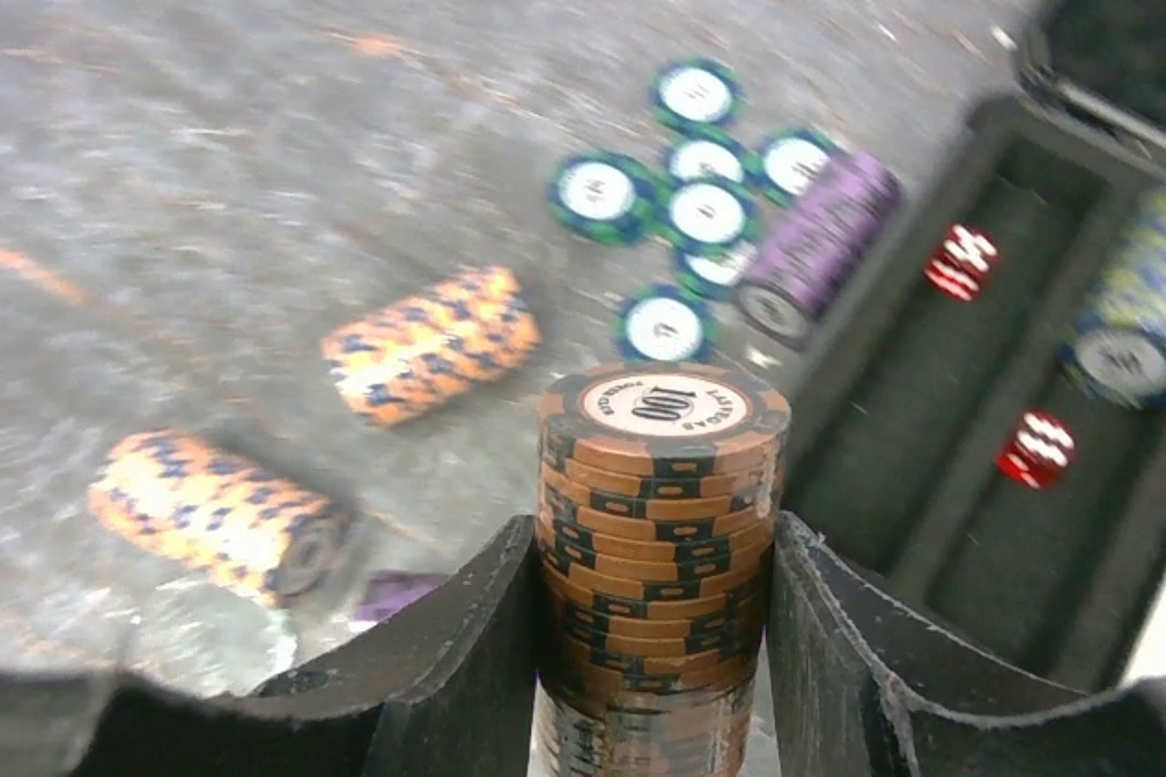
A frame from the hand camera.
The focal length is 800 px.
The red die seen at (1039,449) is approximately 1.9cm in width.
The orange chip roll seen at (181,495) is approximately 3.8cm in width.
